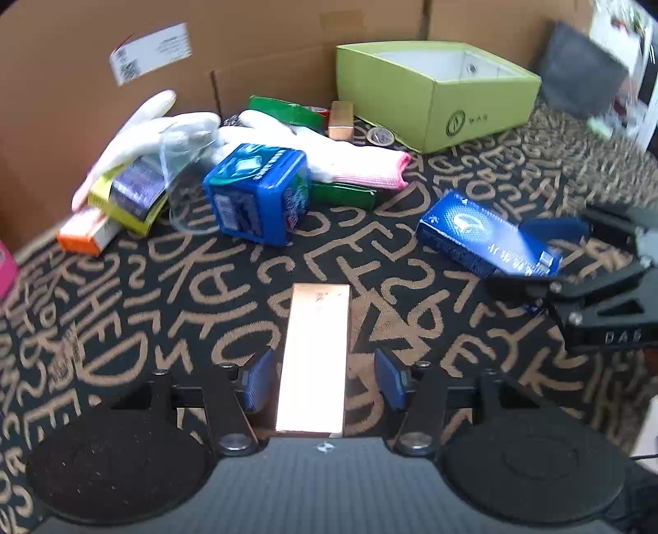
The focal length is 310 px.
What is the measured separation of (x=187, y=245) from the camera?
0.215 metres

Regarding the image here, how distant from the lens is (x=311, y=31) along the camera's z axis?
0.274 m

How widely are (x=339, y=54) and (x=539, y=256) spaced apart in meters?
0.316

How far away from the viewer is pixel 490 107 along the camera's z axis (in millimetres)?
286

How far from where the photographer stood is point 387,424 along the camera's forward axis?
13.8cm

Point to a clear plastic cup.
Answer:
[187, 144]

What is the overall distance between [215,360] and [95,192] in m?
0.172

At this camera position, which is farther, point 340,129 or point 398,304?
point 340,129

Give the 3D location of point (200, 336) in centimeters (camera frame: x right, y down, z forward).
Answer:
(-7.4, 3.4, 16.9)

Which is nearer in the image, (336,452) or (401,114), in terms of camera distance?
(336,452)

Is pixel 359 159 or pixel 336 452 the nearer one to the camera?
pixel 336 452

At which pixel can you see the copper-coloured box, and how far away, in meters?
(315,357), 0.136 meters

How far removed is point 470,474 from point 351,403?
0.103m

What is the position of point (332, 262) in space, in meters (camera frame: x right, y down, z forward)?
(0.005, -0.011, 0.202)

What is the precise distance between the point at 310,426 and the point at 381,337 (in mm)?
71

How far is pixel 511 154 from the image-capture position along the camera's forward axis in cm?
30.7

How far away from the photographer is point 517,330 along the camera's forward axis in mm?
166

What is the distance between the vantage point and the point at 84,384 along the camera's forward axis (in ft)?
0.470

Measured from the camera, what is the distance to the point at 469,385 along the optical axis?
0.086 meters

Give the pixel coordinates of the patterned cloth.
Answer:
(165, 296)
